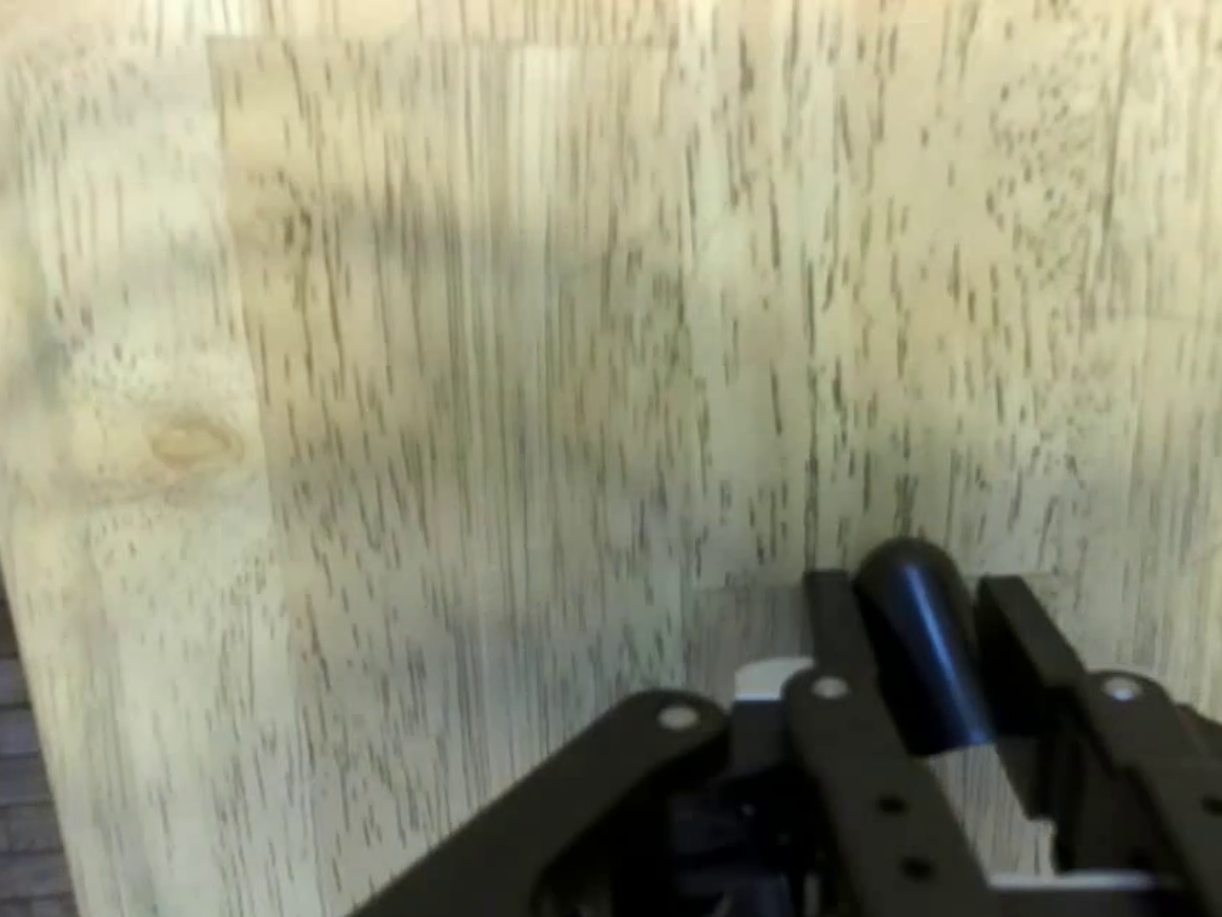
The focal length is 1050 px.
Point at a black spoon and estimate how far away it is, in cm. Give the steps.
Position in the image: (931, 659)
Opposite edges: (896, 540), (956, 749)
Size in the image = sqrt((956 - 896)^2 + (749 - 540)^2) = 217 px
Actual size: about 3.3 cm
Depth = focal length * actual size / size in the image = 1050 * 3.3 / 217 = 16.0 cm
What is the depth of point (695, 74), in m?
0.15
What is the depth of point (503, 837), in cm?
9.9
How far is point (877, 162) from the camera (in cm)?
15.7
